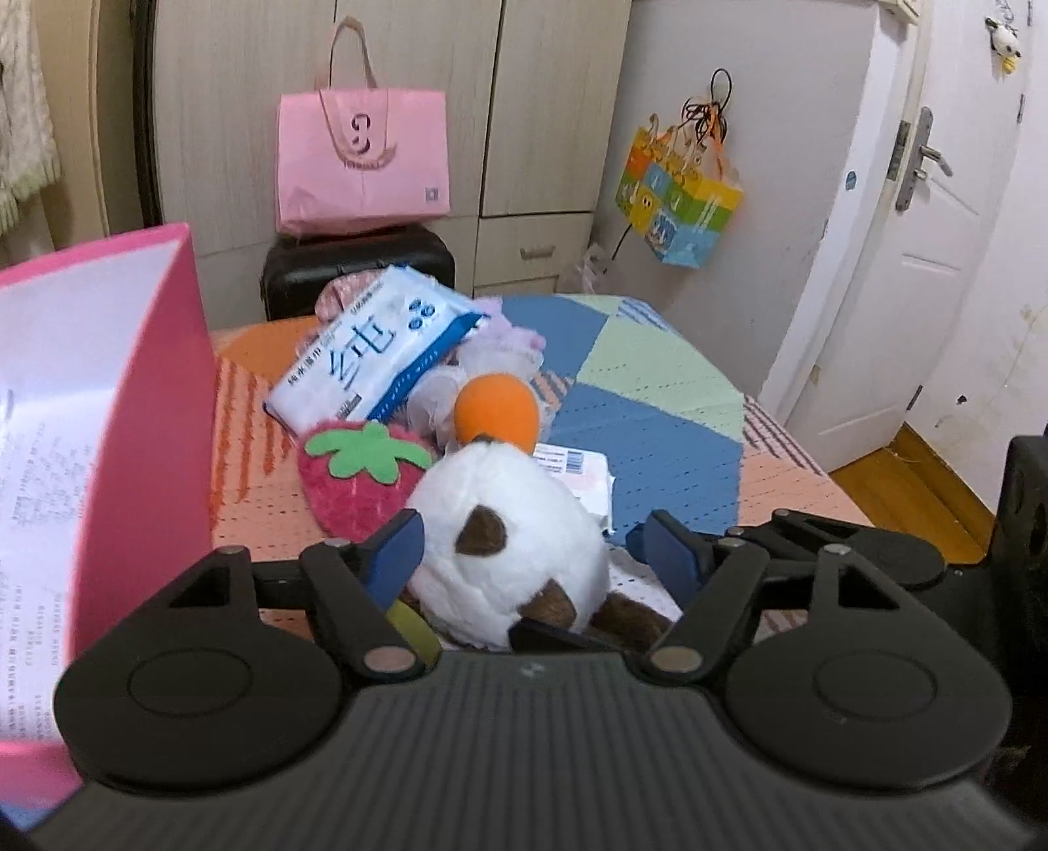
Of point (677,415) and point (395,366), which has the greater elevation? Point (395,366).
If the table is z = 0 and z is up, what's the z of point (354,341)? 4.4 cm.
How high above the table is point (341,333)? 4.4 cm.
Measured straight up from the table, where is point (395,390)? 3.7 cm.
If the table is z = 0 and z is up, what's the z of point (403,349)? 5.3 cm.
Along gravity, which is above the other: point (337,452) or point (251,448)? Point (337,452).
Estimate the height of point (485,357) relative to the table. 4.2 cm.
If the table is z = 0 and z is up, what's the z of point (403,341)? 5.6 cm.
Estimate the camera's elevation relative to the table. 18.9 cm.
